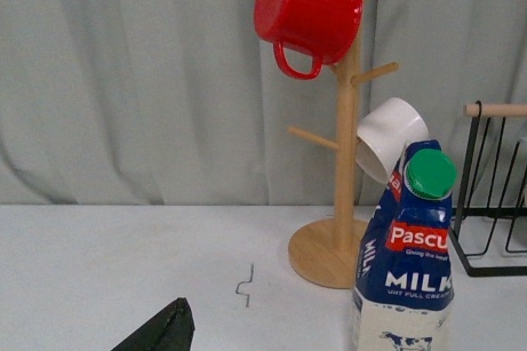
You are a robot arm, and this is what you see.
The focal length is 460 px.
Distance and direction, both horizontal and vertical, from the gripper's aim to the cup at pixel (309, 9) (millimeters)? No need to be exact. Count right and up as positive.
[-23, 26]
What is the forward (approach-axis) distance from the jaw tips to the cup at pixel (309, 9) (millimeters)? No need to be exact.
308
